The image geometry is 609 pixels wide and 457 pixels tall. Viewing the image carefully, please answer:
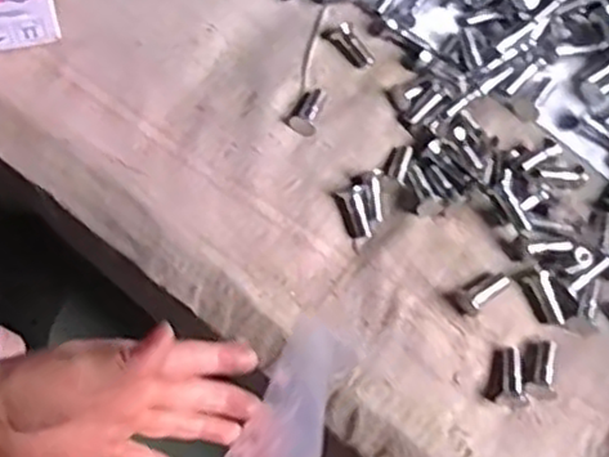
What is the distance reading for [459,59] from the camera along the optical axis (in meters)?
0.59

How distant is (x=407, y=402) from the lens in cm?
51.4

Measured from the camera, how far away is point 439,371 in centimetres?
52.2

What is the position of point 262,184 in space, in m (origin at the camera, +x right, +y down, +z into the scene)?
(-0.031, -0.031, 0.550)

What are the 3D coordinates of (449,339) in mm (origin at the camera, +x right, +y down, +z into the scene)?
(92, 70, 530)

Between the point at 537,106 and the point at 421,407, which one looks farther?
the point at 537,106

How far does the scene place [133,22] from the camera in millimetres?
580

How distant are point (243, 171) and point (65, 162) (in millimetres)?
128

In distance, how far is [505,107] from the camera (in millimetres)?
593

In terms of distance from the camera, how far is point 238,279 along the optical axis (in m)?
0.52

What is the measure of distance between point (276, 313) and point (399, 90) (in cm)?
18.9

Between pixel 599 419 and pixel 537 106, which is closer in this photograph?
pixel 599 419

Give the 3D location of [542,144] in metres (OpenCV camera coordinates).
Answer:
(0.165, -0.060, 0.569)

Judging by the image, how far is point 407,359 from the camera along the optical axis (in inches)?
20.47

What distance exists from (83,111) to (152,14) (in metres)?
0.10

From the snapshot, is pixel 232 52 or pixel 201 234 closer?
pixel 201 234

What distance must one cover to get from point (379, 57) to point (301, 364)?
0.782 feet

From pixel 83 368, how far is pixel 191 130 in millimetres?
223

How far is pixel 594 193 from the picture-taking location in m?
0.57

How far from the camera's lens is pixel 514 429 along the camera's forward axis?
0.52m

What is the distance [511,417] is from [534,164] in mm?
168
